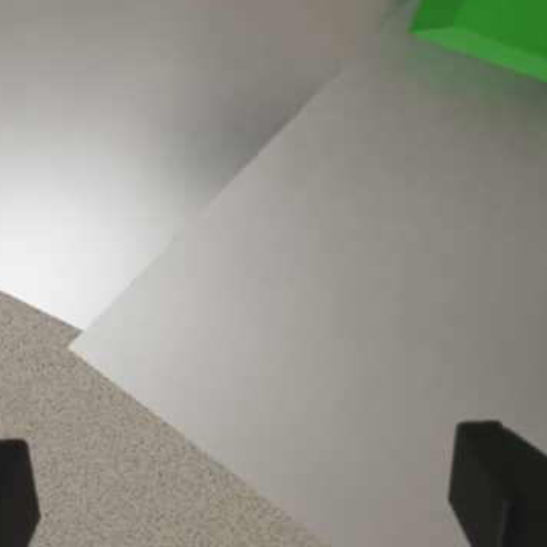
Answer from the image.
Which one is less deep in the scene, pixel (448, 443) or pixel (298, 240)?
pixel (298, 240)
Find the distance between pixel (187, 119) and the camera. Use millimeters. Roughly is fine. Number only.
188
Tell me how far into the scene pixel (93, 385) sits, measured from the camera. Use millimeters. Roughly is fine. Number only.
1259
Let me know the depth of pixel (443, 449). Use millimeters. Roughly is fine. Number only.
260
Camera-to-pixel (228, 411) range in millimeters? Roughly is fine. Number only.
245
